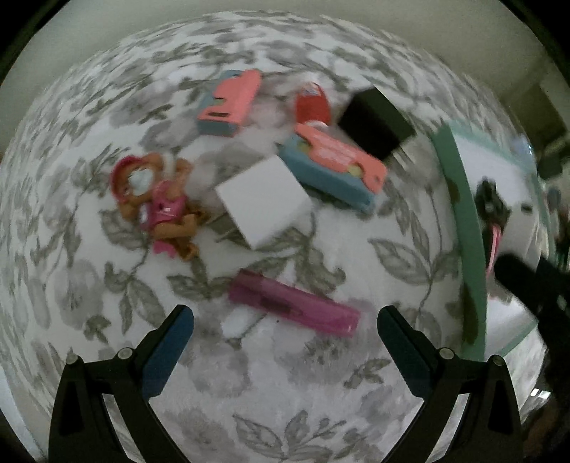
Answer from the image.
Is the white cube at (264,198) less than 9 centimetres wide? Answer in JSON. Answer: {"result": true}
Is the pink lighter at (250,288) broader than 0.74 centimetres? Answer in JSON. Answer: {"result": true}
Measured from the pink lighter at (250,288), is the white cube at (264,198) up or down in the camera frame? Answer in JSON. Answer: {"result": "up"}
